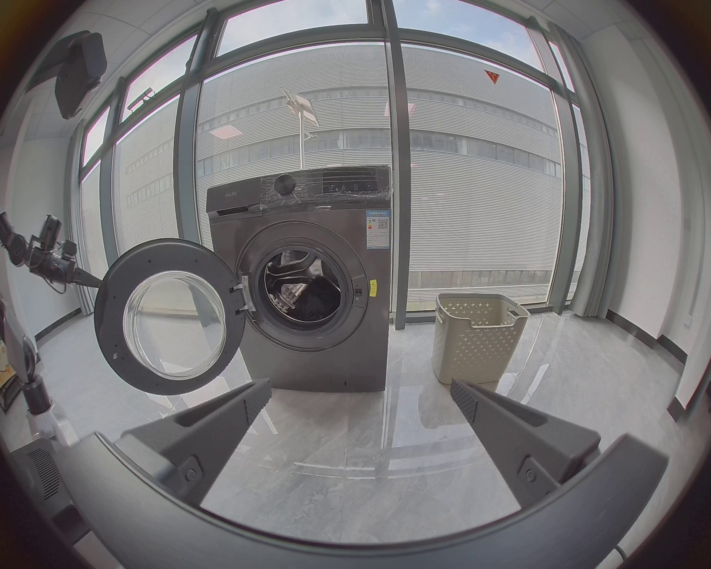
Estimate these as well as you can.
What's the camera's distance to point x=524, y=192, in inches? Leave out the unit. 39.0
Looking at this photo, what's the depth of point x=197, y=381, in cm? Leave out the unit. 44.0
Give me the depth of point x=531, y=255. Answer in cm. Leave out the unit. 113.7
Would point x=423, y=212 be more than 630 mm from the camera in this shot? yes
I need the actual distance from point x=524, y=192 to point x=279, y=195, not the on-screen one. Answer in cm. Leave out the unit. 152.1
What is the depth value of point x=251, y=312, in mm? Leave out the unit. 625
